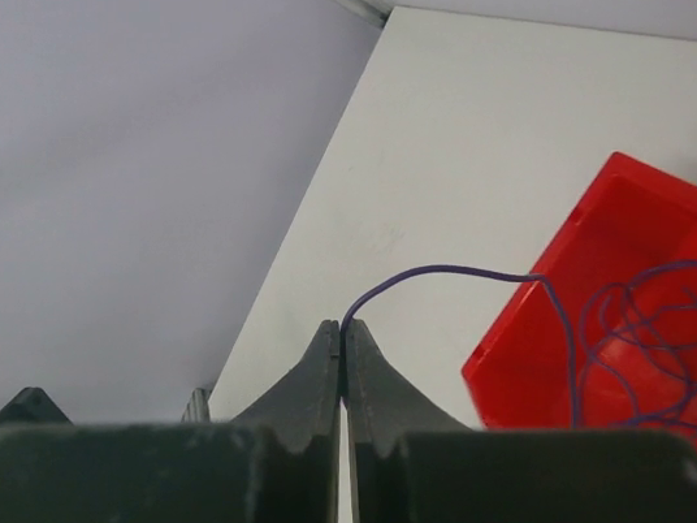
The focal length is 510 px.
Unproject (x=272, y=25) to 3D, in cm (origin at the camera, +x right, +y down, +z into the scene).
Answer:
(-10.7, -33.2, 71.6)

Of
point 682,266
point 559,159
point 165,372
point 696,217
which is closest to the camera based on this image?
point 696,217

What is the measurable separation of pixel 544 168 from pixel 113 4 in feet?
1.900

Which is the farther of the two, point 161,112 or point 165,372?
point 165,372

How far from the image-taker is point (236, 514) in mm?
30

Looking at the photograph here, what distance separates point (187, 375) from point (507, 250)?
0.739m

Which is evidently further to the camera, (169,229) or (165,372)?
(165,372)

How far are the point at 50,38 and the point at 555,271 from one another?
0.679 meters

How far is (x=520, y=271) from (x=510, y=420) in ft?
0.379

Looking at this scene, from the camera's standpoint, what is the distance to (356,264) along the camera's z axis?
572mm

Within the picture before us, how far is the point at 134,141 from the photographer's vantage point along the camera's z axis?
72.7 centimetres

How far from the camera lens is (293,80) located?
76.1 centimetres

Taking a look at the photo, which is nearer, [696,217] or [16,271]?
[696,217]

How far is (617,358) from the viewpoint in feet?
0.929

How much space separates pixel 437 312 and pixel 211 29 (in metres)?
0.517

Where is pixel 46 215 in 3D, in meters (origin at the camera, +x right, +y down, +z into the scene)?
(-0.441, -0.067, 0.736)

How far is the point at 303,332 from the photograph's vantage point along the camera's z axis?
0.637m

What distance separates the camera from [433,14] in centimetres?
58.9

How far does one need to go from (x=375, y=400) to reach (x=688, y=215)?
191 mm

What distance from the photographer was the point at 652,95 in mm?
316

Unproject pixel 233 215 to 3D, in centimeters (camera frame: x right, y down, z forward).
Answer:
(-18.8, -7.5, 83.0)

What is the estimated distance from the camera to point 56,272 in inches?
30.67

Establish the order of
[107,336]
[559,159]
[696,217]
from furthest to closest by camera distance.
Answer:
[107,336] > [559,159] > [696,217]
